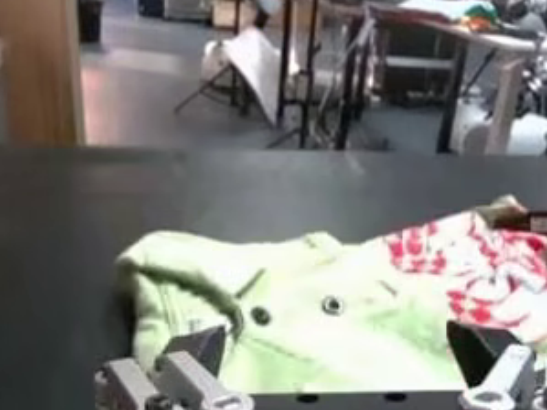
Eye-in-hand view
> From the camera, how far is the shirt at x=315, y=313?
0.367 m.
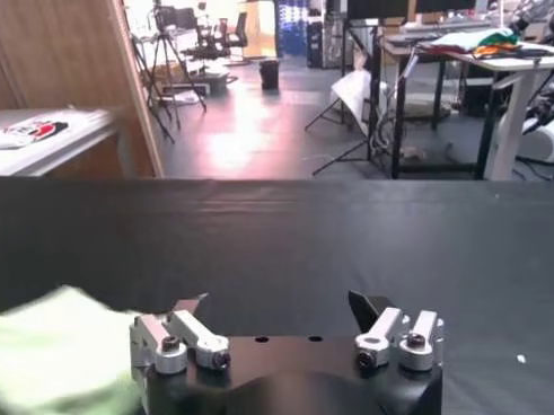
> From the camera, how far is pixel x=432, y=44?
1.734 m.
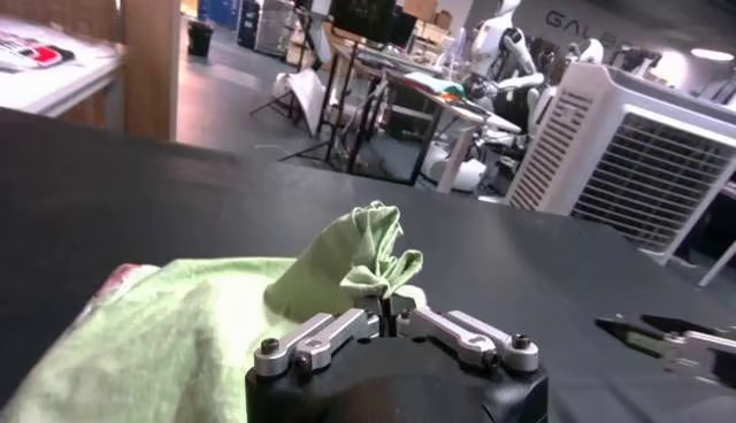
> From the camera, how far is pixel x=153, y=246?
0.381 m.
